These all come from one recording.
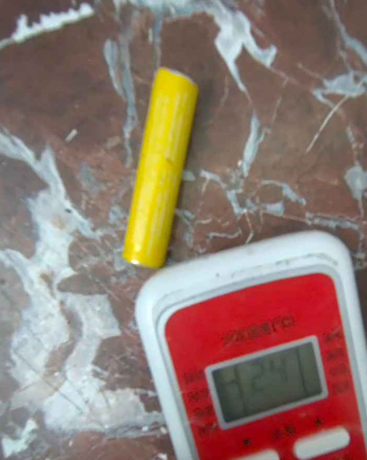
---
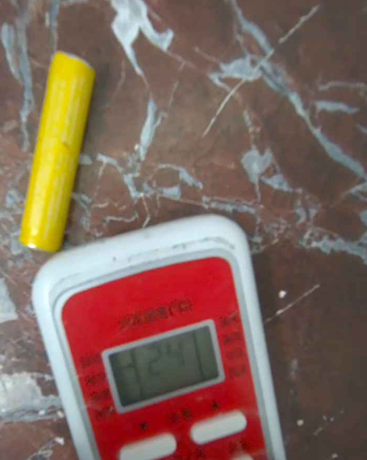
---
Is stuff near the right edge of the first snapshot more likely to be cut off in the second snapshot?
No.

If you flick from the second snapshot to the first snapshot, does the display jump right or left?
Right.

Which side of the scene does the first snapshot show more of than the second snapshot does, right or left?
Left.

